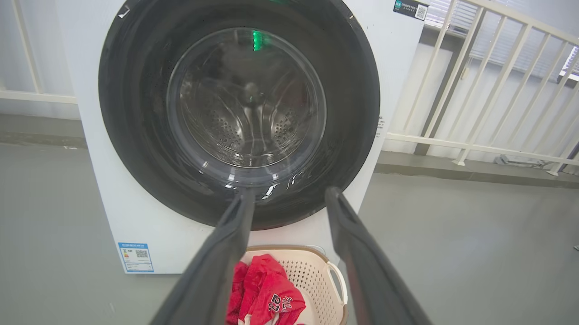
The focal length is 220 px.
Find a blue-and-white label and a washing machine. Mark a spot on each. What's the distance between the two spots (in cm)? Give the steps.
Blue-and-white label: at (135, 254), depth ≈ 51.8 cm
Washing machine: at (187, 91), depth ≈ 40.3 cm
Difference across the image ≈ 39.9 cm
Depth difference = 51.8 - 40.3 = 11.5 cm
Distance = √(difference across the image² + depth difference²) = √(39.9² + 11.5²) = 41.5 cm
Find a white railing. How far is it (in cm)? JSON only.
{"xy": [467, 145], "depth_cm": 155.1}
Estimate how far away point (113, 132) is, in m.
0.358
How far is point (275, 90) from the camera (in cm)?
43.2
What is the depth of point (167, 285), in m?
0.552
